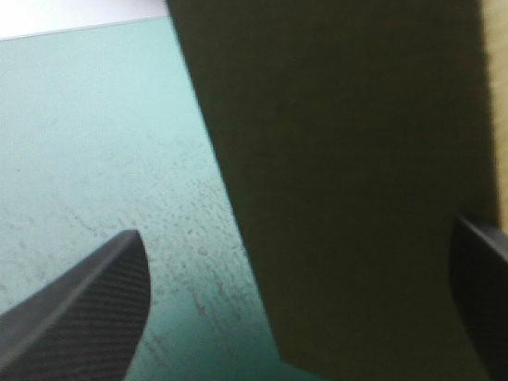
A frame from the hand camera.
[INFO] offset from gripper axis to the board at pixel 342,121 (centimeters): right: 1.2, up: 3.1
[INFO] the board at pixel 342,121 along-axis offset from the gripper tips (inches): 0.7
